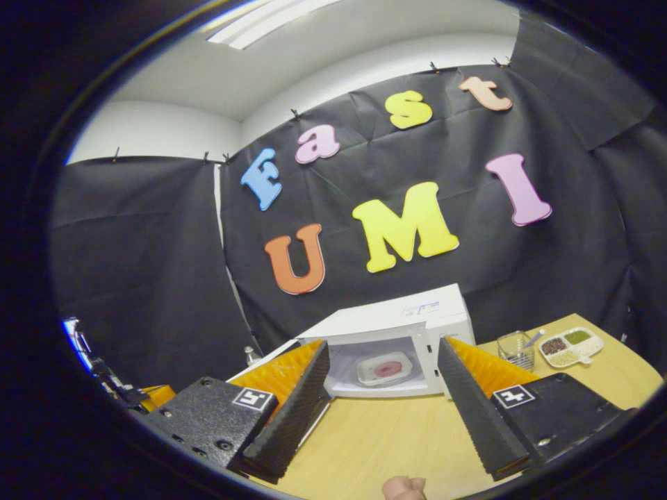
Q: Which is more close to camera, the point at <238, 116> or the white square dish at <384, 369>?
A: The white square dish at <384, 369>
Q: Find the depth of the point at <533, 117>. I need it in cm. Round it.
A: 48 cm
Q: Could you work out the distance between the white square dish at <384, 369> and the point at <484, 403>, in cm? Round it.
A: 55 cm
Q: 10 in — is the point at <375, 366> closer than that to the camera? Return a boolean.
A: False
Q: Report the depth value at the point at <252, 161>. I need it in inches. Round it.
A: 45 in
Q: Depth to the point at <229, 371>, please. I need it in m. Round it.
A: 0.88 m
